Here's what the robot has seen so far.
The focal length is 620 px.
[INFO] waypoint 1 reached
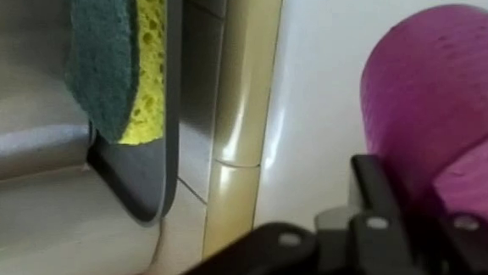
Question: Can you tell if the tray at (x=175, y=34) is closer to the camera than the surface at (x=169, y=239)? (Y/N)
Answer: Y

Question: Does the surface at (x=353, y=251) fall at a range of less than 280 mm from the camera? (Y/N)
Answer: Y

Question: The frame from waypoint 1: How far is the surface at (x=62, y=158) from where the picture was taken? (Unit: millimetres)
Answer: 350

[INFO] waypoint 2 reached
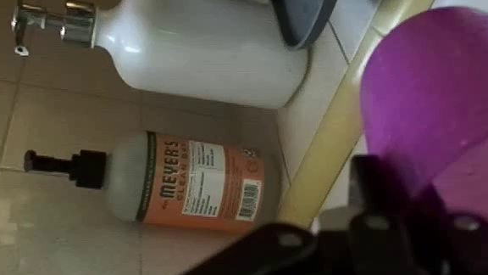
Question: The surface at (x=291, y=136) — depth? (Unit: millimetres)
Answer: 471

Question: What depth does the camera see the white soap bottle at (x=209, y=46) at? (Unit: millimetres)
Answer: 438

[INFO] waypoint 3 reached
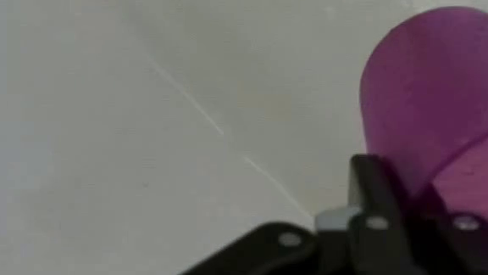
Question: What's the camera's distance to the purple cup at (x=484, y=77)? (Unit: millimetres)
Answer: 141

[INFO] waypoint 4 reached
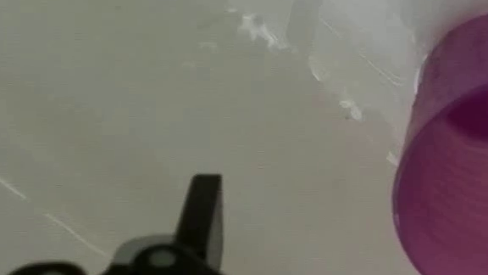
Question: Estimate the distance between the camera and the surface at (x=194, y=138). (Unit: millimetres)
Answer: 273

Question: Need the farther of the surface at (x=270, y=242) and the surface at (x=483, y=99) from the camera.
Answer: surface at (x=270, y=242)

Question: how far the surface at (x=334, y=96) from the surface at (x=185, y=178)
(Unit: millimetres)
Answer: 80

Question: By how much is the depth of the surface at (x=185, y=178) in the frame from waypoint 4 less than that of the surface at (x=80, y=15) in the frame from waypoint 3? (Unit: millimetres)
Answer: 124

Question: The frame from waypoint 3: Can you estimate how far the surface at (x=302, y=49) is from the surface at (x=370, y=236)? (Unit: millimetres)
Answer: 226

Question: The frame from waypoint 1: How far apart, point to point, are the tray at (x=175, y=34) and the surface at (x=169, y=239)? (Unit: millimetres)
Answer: 196

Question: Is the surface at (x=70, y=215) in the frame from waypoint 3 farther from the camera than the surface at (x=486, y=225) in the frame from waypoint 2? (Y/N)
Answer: Y

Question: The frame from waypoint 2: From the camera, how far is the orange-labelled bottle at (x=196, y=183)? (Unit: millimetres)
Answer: 456

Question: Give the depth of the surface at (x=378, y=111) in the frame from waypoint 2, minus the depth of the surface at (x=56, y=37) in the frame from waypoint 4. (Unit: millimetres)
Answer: -95

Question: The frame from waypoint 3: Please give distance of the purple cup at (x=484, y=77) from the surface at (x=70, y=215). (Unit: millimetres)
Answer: 257

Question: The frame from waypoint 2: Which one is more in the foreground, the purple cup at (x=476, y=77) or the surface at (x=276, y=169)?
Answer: purple cup at (x=476, y=77)

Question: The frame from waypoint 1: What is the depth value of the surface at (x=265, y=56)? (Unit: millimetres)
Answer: 321

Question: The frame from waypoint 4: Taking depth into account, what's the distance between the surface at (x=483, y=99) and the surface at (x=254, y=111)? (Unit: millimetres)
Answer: 91

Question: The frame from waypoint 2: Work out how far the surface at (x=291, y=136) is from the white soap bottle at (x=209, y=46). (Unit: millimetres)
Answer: 94

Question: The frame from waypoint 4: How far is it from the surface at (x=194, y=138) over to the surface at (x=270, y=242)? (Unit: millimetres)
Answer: 62

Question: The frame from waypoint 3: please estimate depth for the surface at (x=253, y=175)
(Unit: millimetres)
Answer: 388

